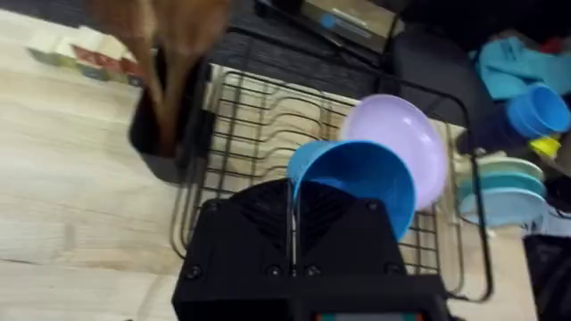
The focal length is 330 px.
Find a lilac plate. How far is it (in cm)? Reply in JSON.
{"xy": [415, 143], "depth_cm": 52.2}
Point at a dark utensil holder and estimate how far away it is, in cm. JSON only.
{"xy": [161, 133], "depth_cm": 34.7}
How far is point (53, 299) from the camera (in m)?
0.350
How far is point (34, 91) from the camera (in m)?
0.419
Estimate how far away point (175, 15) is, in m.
0.279
